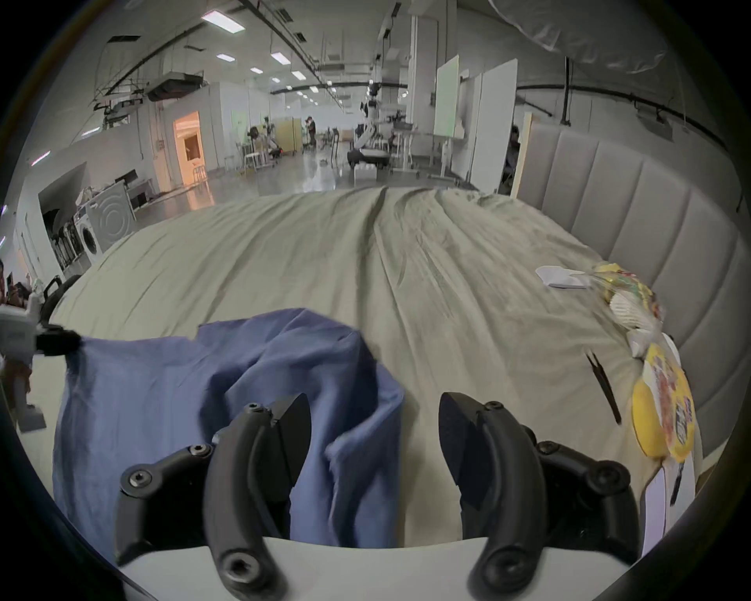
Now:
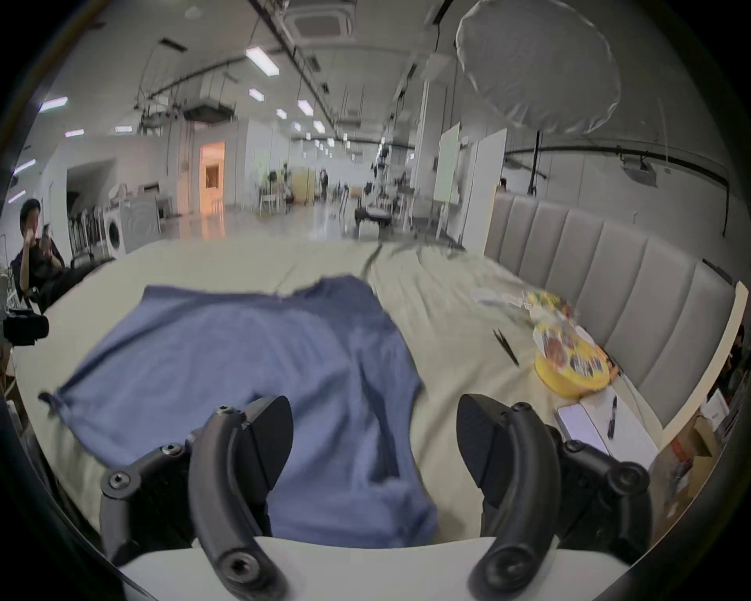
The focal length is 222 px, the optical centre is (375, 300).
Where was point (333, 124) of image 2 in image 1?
[314, 71]
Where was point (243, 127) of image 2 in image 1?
[214, 91]
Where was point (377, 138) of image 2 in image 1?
[365, 80]
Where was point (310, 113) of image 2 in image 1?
[287, 63]
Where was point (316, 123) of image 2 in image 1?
[295, 73]
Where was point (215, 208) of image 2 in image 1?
[197, 177]
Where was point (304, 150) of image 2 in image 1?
[286, 101]
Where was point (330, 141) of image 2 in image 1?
[313, 88]
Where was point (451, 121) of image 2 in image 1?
[446, 55]
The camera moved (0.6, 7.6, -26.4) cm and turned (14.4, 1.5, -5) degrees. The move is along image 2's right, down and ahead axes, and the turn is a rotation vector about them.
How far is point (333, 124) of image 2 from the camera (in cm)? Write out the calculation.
In image 1: (314, 71)
Lens distortion: too large to triangulate
Depth: about 574.1 cm
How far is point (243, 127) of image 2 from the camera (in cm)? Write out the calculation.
In image 1: (214, 91)
Lens distortion: too large to triangulate
Depth: about 454.3 cm
